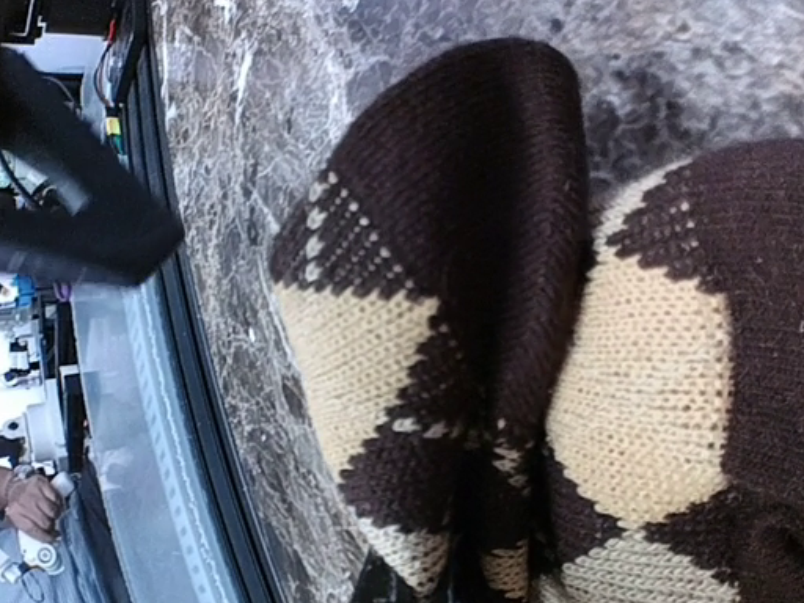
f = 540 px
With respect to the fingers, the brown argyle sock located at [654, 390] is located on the right.
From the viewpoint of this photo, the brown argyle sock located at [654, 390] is 0.055 m away.
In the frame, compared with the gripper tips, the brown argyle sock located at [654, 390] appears higher.
